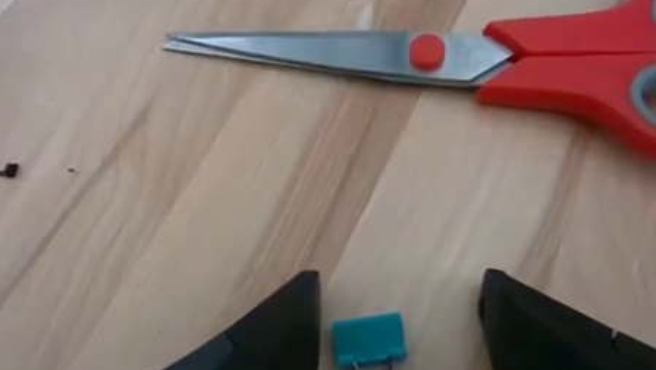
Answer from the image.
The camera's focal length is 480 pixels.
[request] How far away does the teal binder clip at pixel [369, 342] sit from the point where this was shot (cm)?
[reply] 10.1 cm
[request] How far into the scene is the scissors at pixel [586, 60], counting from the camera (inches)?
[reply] 4.5 in
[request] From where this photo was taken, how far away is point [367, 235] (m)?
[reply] 0.115 m
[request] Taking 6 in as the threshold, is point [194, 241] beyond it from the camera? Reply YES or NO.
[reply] NO
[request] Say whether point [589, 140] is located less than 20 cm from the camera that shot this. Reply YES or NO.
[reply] YES
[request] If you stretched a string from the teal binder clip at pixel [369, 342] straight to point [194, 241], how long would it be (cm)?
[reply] 5.1 cm
